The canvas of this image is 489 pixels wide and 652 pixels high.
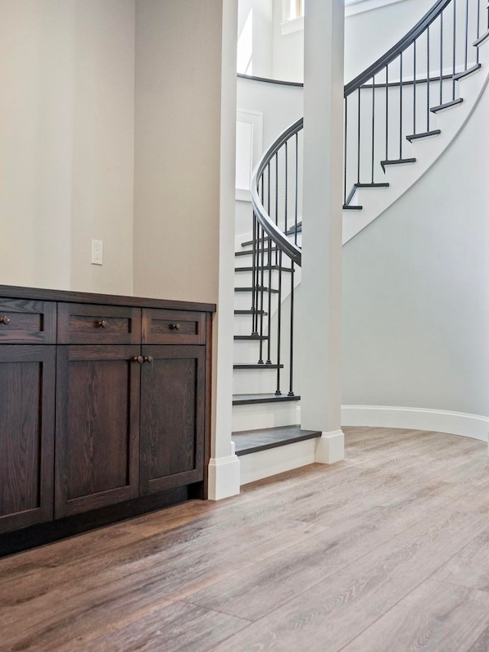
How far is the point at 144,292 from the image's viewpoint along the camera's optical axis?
9.87ft

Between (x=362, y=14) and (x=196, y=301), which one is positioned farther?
(x=362, y=14)

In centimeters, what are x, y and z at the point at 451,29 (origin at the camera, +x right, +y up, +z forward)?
(192, 274, 583)

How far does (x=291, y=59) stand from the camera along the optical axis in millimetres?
6755

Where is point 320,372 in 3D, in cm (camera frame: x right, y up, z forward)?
(44, -27, 359)

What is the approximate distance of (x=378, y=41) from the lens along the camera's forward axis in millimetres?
6344

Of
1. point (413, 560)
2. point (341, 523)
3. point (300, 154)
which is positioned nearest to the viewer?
point (413, 560)

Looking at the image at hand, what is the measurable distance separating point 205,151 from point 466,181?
8.54 ft

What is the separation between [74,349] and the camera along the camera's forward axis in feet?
7.07

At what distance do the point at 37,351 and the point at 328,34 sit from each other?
2604 millimetres

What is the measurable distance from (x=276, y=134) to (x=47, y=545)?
5214 mm

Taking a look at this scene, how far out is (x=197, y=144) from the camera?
9.28ft

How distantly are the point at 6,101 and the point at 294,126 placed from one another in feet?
9.27

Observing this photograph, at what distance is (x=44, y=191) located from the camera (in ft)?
8.55

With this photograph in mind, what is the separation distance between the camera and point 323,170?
360cm

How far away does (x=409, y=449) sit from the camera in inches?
157

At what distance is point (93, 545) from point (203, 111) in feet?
6.12

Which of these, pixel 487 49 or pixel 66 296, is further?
pixel 487 49

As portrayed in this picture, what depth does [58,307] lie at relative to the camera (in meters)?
2.09

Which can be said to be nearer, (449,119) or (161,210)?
(161,210)

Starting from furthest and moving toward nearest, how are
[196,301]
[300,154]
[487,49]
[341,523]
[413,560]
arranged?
[300,154] → [487,49] → [196,301] → [341,523] → [413,560]

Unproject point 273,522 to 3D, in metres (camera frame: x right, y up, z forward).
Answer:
(0.11, -0.75, 2.40)

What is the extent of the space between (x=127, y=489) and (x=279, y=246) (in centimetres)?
221
